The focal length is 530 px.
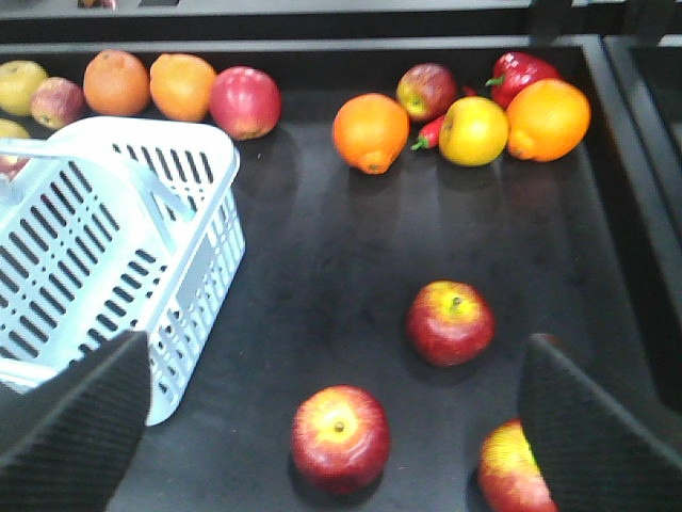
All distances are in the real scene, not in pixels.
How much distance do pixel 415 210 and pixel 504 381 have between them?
229 millimetres

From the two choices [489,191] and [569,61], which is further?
[569,61]

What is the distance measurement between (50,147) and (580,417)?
360mm

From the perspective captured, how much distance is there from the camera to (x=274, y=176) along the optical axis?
69.6cm

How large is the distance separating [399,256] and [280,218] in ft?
0.509

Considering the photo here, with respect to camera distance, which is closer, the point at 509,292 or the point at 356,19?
the point at 509,292

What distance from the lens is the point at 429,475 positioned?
443 millimetres

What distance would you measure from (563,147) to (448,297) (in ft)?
0.924

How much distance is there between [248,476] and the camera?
0.452 metres

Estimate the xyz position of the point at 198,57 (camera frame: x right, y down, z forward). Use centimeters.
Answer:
(-21.7, -26.9, 78.4)

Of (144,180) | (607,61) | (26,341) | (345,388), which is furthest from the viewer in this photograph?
(607,61)

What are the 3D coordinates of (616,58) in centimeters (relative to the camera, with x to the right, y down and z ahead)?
(34.4, -23.2, 68.5)

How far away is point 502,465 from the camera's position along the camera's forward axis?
0.372 metres

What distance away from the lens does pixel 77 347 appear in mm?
537

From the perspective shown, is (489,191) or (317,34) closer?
(489,191)

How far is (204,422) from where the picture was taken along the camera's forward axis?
484 millimetres

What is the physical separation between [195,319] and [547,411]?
41.9cm

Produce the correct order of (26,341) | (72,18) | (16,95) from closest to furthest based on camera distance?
(26,341) → (16,95) → (72,18)

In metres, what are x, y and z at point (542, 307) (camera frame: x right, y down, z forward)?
(0.198, 0.069, 0.538)

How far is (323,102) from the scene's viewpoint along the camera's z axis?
0.792 metres

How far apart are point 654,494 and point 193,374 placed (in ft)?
1.601

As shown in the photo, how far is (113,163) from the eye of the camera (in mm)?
354

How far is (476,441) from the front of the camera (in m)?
0.458
